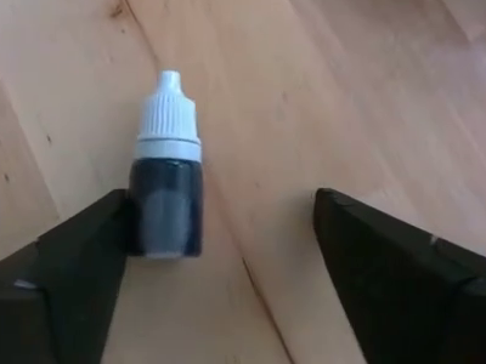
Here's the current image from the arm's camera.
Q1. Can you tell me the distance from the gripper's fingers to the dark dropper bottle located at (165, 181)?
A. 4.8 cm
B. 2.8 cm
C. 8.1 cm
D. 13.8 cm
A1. B

